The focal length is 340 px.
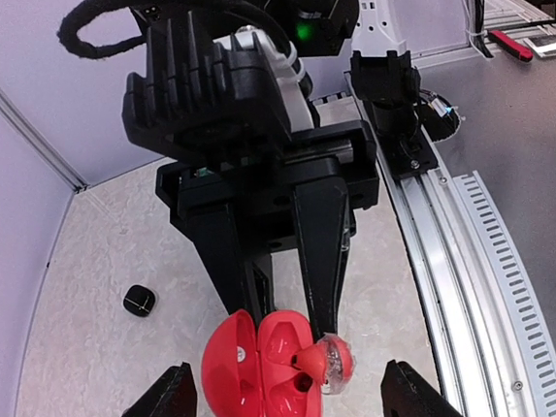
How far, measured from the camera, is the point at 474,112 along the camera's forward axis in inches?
18.66

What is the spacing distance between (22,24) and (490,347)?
927 mm

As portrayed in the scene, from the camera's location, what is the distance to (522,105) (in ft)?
1.463

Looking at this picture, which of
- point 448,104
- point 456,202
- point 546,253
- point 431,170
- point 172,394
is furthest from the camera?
point 448,104

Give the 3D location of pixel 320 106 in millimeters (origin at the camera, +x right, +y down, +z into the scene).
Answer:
(80, -192, 623)

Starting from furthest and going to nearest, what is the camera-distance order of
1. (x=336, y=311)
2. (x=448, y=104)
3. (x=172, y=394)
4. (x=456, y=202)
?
(x=448, y=104) → (x=456, y=202) → (x=336, y=311) → (x=172, y=394)

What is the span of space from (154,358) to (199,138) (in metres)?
0.427

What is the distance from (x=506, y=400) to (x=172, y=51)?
0.377 meters

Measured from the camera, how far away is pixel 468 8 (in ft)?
1.693

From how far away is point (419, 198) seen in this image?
0.426 m

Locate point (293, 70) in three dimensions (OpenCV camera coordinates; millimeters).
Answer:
(5, -47, 110)

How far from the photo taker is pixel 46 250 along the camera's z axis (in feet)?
2.247

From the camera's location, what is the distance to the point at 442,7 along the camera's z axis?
1.750 ft

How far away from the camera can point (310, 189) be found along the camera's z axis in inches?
5.11

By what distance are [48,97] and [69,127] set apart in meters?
0.096

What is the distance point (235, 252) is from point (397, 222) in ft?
1.105

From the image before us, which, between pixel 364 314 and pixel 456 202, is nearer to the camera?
pixel 364 314

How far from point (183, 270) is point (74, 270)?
0.938 feet

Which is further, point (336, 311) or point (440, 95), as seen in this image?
point (440, 95)

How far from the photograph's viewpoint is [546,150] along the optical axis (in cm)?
38.4

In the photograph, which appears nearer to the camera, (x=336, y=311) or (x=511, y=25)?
(x=336, y=311)

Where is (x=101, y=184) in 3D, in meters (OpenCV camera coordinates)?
(-0.421, -0.057, 0.744)

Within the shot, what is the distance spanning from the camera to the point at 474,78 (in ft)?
1.708
